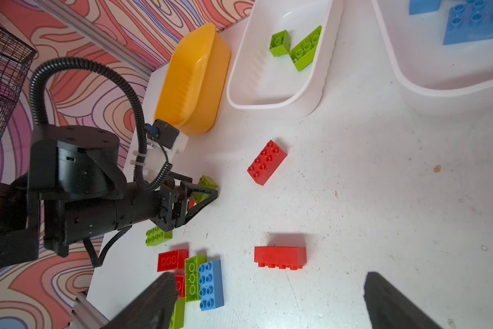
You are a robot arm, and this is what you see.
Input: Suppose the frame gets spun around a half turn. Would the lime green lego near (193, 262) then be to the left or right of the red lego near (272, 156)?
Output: right
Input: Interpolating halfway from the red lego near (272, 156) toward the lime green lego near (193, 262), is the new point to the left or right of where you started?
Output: left
